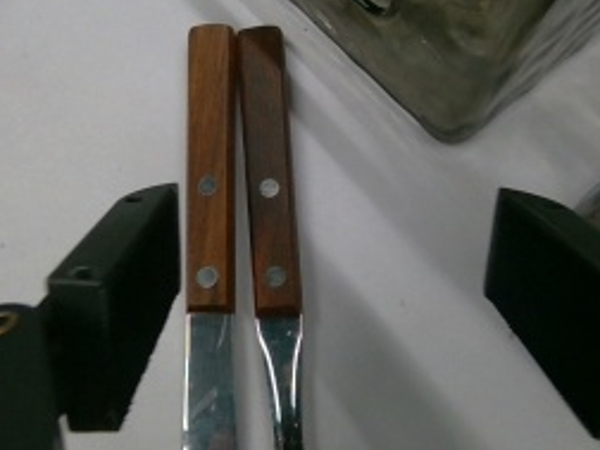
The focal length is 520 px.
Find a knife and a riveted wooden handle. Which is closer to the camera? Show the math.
Knife: pixel (208, 417), depth ~ 13.7 cm
Riveted wooden handle: pixel (260, 41), depth ~ 17.4 cm
Depths: 13.7 < 17.4
Closer: knife
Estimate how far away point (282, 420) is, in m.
0.14
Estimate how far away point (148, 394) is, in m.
0.14
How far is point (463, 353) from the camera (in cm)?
14.2
